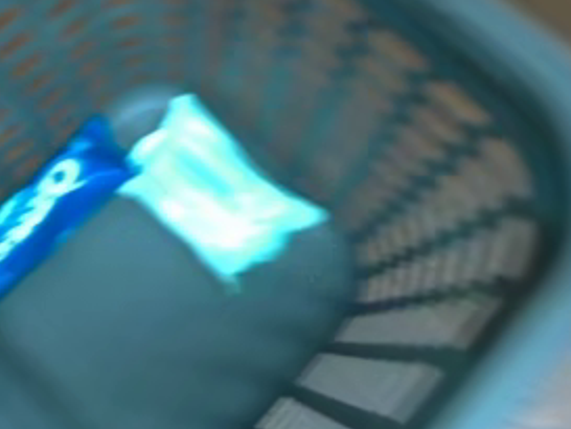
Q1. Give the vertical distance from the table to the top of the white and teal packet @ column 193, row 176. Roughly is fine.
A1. It reaches 2 inches.

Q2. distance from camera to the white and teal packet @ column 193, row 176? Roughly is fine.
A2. About 19 inches from the camera.

